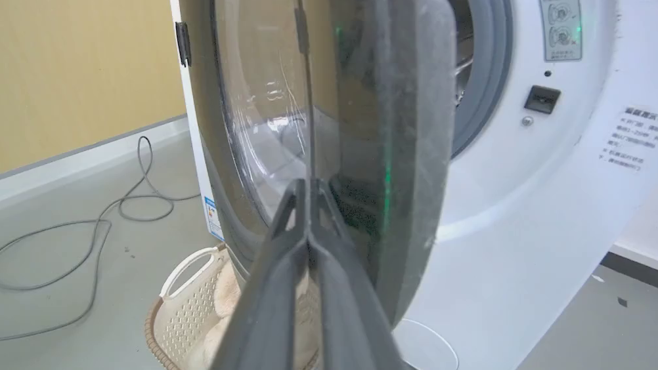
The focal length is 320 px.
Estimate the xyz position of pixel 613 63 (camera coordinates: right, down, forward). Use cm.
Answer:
(20.9, -8.9, 24.2)

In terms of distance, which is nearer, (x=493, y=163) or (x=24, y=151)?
(x=493, y=163)

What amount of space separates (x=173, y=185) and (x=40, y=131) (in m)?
0.391

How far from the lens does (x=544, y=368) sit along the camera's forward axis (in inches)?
23.54

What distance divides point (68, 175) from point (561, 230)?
1.217m

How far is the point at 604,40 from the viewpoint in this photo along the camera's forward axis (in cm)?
24.5

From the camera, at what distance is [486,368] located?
457 mm

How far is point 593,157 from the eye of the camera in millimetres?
276

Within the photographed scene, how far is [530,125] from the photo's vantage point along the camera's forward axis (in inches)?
12.02

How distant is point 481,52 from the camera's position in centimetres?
29.5

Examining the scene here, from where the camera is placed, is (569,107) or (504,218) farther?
(504,218)

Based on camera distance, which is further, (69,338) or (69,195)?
(69,195)

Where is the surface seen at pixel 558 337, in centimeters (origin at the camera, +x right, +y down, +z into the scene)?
(44.0, 29.3, 65.1)

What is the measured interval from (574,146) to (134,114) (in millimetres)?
1164

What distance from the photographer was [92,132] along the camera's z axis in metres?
0.941

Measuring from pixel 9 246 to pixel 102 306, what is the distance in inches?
13.43

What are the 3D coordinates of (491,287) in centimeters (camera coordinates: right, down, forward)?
(18.8, 11.8, 39.2)

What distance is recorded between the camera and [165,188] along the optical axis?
0.934 m

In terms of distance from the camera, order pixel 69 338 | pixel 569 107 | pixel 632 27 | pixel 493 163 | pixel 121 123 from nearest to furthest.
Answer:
pixel 632 27, pixel 569 107, pixel 493 163, pixel 69 338, pixel 121 123

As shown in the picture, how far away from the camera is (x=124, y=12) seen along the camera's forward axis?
865 mm

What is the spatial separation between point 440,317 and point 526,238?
0.583 feet

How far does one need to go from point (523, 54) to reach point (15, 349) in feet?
2.824

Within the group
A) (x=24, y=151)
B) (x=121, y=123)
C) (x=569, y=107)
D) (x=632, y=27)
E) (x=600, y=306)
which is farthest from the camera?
(x=121, y=123)
